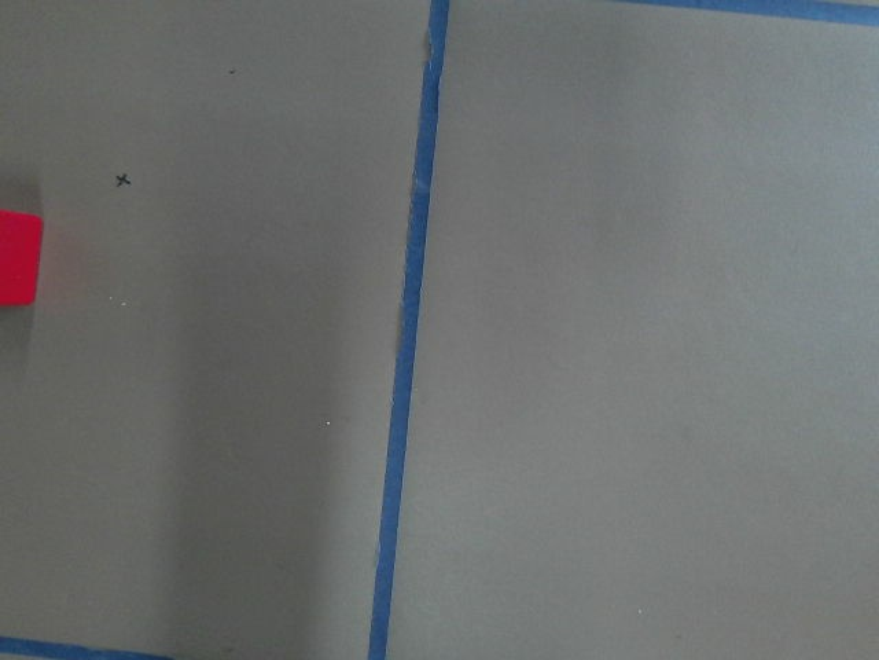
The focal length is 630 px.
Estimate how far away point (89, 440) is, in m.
0.362
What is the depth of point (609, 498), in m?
0.357
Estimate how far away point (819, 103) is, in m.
0.341
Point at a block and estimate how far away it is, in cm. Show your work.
Position in the image: (19, 227)
Edge pixels: (21, 213), (21, 304)
Size in pixels = 304 - 213 = 91 px
Real size: about 4.9 cm
Depth = focal length * real size / size in pixels = 630 * 4.9 / 91 = 33.9 cm
